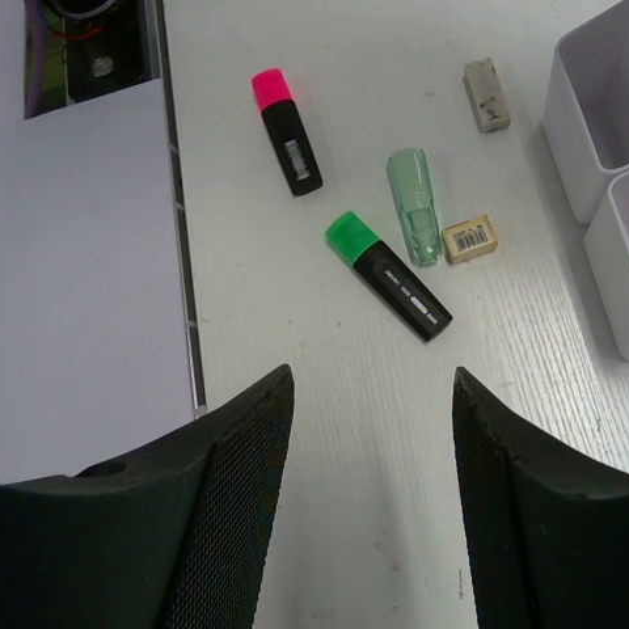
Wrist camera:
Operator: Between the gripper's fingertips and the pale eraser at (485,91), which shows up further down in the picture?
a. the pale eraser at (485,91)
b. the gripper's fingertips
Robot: b
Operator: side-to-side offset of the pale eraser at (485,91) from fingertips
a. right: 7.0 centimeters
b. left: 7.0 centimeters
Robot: a
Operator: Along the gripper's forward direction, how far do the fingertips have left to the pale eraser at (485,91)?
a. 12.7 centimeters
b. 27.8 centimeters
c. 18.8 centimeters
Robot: b
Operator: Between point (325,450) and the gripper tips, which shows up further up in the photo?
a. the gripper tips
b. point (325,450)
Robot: a
